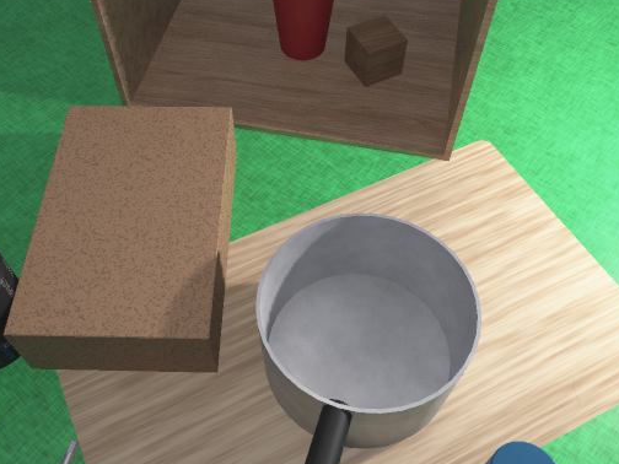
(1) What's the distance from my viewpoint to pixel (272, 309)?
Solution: 56.4 centimeters
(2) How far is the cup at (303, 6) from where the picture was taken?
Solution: 70.3 centimeters
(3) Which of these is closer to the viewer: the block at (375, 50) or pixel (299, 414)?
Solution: pixel (299, 414)
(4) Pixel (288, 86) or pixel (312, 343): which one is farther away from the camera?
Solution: pixel (288, 86)
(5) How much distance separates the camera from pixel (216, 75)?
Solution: 76.0 centimeters
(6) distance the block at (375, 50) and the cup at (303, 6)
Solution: 9.0 centimeters
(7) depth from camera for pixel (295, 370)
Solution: 56.1 centimeters
